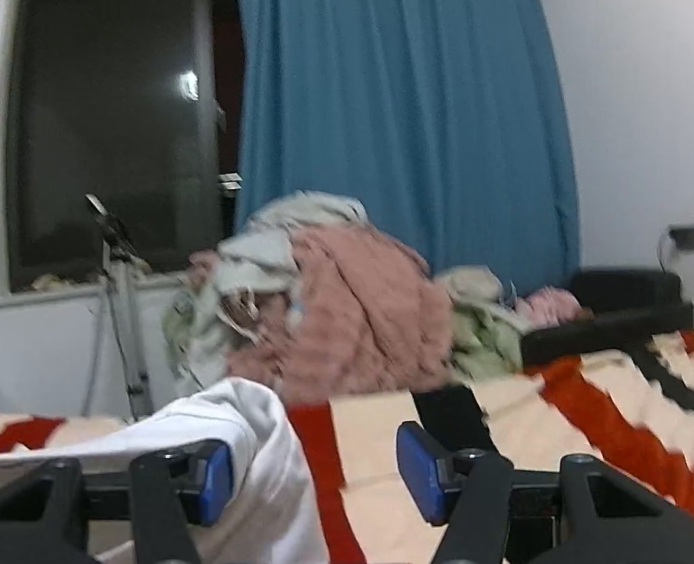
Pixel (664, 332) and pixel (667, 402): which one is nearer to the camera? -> pixel (667, 402)
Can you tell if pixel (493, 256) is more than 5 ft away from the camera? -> yep
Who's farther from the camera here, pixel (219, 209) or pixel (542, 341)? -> pixel (219, 209)
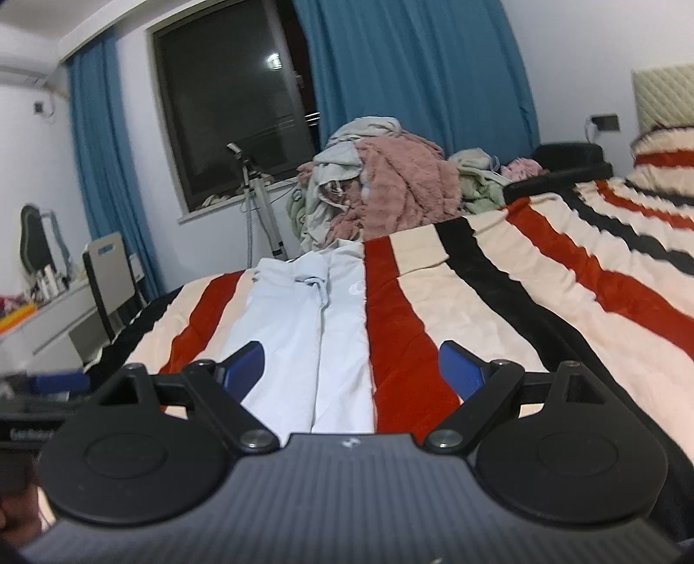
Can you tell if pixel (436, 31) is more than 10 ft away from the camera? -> nope
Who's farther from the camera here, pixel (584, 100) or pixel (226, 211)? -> pixel (226, 211)
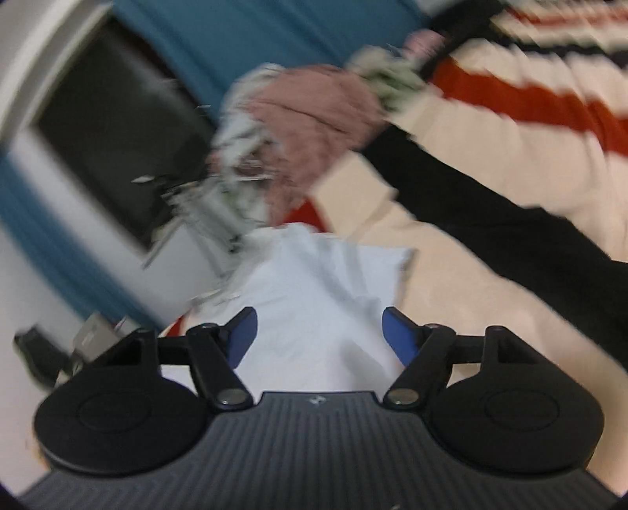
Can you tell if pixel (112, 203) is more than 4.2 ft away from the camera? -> yep
